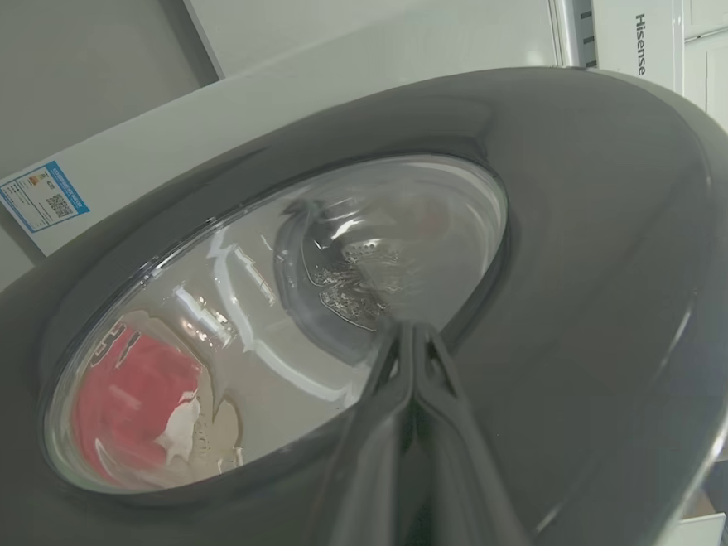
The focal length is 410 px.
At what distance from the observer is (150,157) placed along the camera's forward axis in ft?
1.422

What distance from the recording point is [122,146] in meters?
0.431

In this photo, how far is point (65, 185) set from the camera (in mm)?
448

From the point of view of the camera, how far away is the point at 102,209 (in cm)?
45.6
